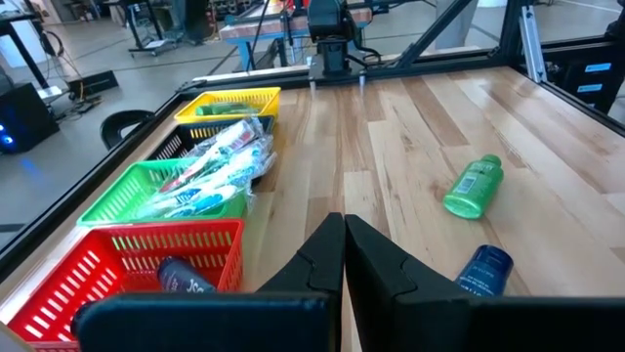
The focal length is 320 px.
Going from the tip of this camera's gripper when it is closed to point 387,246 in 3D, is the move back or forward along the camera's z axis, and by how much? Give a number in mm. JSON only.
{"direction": "back", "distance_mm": 30}

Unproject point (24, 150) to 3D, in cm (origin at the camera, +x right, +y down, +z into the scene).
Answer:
(-266.0, -26.6, 288.1)

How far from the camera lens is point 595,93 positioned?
0.67m

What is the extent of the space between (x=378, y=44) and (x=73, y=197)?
367.3 centimetres

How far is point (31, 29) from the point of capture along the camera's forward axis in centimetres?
352.2

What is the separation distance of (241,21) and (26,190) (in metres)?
2.00

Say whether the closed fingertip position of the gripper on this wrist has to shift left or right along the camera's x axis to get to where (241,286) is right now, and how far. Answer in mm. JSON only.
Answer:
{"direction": "left", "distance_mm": 76}

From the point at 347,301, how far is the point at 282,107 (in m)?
0.46

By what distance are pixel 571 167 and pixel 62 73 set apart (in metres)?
4.91

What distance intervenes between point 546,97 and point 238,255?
1.827ft

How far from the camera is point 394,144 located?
0.46m

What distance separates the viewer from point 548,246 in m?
0.28

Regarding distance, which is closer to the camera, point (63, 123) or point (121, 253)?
point (121, 253)

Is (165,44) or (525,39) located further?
(165,44)

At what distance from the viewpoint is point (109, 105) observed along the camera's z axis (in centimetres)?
345.1

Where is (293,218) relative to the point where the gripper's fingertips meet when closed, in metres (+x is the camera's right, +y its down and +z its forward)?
(-0.034, 0.025, 0.246)

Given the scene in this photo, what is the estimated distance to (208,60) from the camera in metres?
4.46

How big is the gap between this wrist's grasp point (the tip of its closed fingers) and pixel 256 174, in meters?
0.22

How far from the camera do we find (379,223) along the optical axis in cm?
33.1

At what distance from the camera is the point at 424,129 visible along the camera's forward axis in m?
0.49

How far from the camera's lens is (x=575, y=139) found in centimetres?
41.1

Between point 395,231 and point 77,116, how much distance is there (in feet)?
13.93

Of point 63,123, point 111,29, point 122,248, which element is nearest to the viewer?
point 122,248

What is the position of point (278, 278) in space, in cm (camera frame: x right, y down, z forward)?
(-0.7, 2.0, 6.4)

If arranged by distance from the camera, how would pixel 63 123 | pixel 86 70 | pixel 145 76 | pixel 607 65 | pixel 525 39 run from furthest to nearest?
pixel 86 70, pixel 145 76, pixel 63 123, pixel 607 65, pixel 525 39

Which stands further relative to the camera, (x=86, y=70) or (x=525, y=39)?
(x=86, y=70)

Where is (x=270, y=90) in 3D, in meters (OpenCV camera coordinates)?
(-0.078, -0.156, 0.558)
